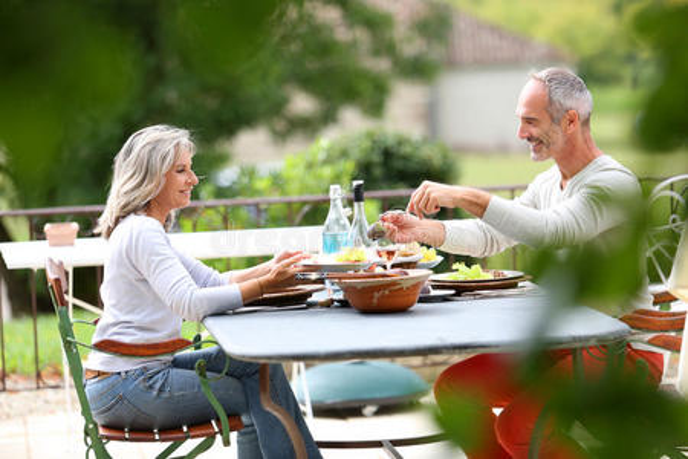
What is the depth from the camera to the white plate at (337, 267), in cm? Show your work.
Opposite edges: (301, 268), (371, 267)
True size across the line of sight ≈ 17.4 cm
Apparent size = √((371 - 301)² + (268 - 267)²) = 70 px
Focal length ≈ 1970 px
Depth = focal length × true size / apparent size = 1970 × 17.4 / 70 = 489.7 cm
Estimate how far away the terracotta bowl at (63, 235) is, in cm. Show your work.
Opposite edges: (43, 230), (79, 230)
True size across the line of sight ≈ 13.5 cm
Apparent size = 79 - 43 = 36 px
Depth = focal length × true size / apparent size = 1970 × 13.5 / 36 = 738.8 cm
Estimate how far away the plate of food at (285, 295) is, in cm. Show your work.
Opposite edges: (252, 301), (320, 291)
True size across the line of sight ≈ 17.5 cm
Apparent size = √((320 - 252)² + (301 - 291)²) = 69 px
Depth = focal length × true size / apparent size = 1970 × 17.5 / 69 = 499.6 cm
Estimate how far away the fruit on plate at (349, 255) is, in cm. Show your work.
Opposite edges: (335, 257), (367, 257)
True size across the line of sight ≈ 8.1 cm
Apparent size = 367 - 335 = 32 px
Depth = focal length × true size / apparent size = 1970 × 8.1 / 32 = 498.7 cm
